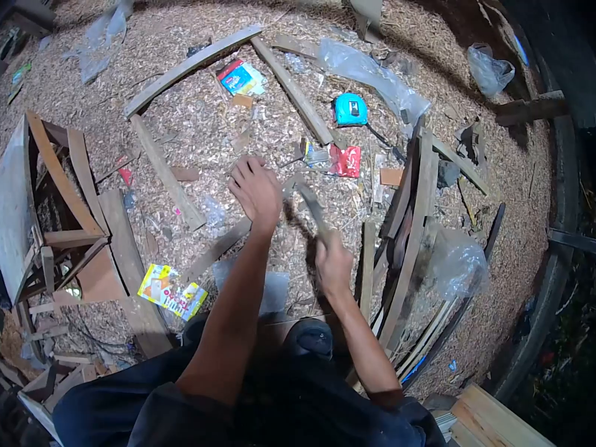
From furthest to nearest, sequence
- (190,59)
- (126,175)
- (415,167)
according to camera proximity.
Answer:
(415,167), (126,175), (190,59)

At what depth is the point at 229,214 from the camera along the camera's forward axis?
18.06 inches

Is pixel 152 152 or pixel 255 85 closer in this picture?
pixel 152 152

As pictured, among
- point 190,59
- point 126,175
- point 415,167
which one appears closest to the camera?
point 190,59

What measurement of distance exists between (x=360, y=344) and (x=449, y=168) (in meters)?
0.479

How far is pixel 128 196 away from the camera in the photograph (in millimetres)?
418

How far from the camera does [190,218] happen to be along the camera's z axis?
1.353 ft

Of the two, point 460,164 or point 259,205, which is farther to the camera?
point 460,164

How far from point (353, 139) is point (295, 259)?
29.8 cm

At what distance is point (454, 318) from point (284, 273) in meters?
0.623

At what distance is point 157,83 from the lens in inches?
13.75

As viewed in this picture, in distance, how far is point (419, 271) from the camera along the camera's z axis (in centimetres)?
47.1

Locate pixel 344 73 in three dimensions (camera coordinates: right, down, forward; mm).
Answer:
(117, -355, 456)

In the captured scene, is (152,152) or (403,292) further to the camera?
(403,292)

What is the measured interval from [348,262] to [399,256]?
14.3 cm

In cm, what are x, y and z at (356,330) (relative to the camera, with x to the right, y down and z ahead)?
(10.8, 19.2, 37.6)

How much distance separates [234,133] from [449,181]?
0.539 metres

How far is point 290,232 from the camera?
0.489 meters

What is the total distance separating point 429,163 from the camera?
17.37 inches

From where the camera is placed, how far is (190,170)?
0.430 meters

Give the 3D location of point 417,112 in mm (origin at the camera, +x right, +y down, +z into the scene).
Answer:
(320, -293, 498)

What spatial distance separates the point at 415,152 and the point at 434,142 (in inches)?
3.40

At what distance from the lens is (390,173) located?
504 mm
